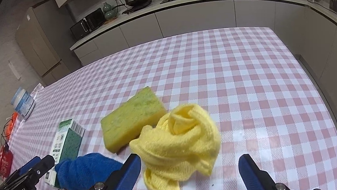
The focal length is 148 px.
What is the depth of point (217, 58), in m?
0.27
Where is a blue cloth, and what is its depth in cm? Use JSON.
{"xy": [87, 172], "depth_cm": 13.9}
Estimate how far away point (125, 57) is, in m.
0.37
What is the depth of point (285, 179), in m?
0.12
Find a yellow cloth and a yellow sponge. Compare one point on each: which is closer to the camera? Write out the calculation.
Yellow cloth: pixel (180, 145), depth: about 11.1 cm
Yellow sponge: pixel (132, 123), depth: about 18.8 cm
Comparison: 11.1 < 18.8
Closer to the camera: yellow cloth
